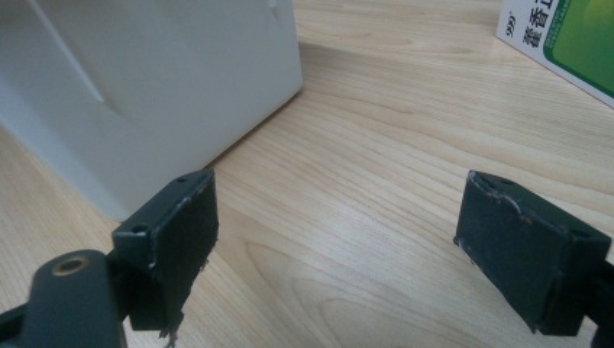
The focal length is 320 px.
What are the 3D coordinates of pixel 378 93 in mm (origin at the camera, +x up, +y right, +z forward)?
(57, 51, 222)

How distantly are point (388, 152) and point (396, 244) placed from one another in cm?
6.0

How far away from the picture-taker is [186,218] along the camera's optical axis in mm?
78

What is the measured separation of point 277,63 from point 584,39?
0.594 feet

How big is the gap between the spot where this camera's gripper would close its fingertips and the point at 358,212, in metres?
0.045

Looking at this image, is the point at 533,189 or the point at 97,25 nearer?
the point at 97,25

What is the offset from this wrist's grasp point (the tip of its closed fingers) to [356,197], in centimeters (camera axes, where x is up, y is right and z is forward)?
(-0.6, 1.7, 4.7)

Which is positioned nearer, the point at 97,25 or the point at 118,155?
the point at 97,25

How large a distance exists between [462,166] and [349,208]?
0.210 feet

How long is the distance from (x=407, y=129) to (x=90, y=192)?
16.9cm

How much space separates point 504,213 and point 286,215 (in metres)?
0.102

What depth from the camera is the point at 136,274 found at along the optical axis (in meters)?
0.066

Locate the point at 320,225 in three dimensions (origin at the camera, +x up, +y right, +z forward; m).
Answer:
(-0.025, 0.007, 0.151)

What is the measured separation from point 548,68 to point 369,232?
18.0 centimetres

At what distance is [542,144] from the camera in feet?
0.544

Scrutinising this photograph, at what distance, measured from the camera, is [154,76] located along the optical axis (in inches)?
5.49

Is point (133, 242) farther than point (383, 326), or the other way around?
point (383, 326)

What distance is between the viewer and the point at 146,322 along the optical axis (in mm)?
69

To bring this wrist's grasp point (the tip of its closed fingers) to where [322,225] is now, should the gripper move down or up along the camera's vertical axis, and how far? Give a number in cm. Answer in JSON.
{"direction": "down", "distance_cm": 1.8}

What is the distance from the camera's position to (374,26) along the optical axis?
0.306 meters

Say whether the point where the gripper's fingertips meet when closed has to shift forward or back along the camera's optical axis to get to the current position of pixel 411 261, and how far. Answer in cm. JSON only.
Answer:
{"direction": "forward", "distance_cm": 1.9}

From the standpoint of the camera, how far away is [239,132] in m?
0.199

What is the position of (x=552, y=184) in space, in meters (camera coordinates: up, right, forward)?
(-0.005, 0.116, 0.147)

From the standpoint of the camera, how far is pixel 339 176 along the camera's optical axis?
0.564 feet

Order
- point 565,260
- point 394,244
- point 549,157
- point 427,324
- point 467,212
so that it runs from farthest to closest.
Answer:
point 549,157
point 394,244
point 427,324
point 467,212
point 565,260

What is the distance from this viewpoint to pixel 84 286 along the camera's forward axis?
0.180ft

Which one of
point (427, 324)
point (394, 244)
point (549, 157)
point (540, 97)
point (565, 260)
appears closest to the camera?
point (565, 260)
